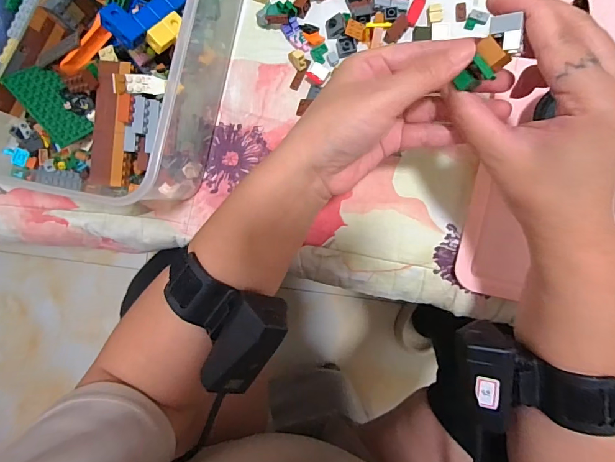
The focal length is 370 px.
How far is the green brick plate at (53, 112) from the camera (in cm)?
34.0
